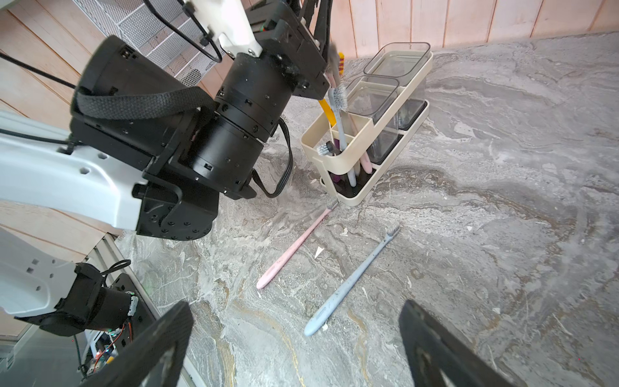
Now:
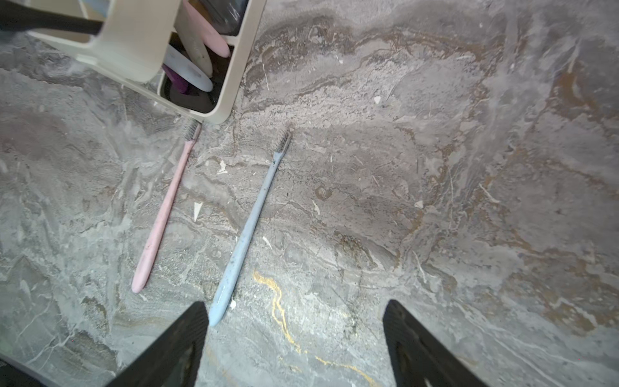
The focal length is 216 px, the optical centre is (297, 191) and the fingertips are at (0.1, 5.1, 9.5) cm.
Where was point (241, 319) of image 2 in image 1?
[328, 341]
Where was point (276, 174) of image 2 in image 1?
[383, 249]
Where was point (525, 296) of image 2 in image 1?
out of view
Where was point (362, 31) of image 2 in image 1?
[463, 186]
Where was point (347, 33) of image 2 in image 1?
[452, 184]
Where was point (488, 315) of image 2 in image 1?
out of view
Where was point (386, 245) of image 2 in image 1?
[464, 331]
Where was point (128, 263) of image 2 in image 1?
[257, 268]
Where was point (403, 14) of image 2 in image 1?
[495, 185]
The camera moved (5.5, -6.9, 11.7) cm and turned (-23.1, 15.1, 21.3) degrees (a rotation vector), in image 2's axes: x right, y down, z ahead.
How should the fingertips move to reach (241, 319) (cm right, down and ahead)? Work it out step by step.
In image 1: (328, 341)
Lens distortion: small
Without the rotation = (328, 341) rotated by (23.1, -15.1, -21.3) degrees = (300, 228)
Disparity in y = 228 - 319 = -91 px
Pixels from centre = 228 - 191 = 37 px
Depth = (focal length * move down - pixels from centre * move ahead) / disparity = (216 * (-6.9) - 37 * 11.7) / (-91) = (-1490.4 - 432.9) / (-91) = -1923.3 / (-91) = 21.1 cm
Right of the camera ~ -5.4 cm
Down from the camera ~ 11.7 cm
Offset = (right, down, depth) - fingertips = (-5.4, 11.7, 21.1) - (0.1, 5.1, 9.5) = (-5.5, 6.6, 11.6) cm
Between the fingers? no
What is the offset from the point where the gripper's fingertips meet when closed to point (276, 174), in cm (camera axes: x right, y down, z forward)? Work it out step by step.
In image 1: (383, 249)
Lens distortion: small
Without the rotation = (383, 249) rotated by (23.1, -15.1, -21.3) degrees = (321, 138)
Disparity in x = 321 - 276 = 45 px
Pixels from centre = 321 - 297 = 24 px
Depth = (focal length * move right - pixels from centre * move ahead) / disparity = (216 * 5.5 - 24 * 11.7) / 45 = (1188 - 280.8) / 45 = 907.2 / 45 = 20.2 cm
Right of the camera ~ -2.0 cm
Down from the camera ~ -1.4 cm
Offset = (right, down, depth) - fingertips = (-2.0, -1.4, 20.2) - (0.1, 5.1, 9.5) = (-2.1, -6.5, 10.7) cm
Between the fingers? no
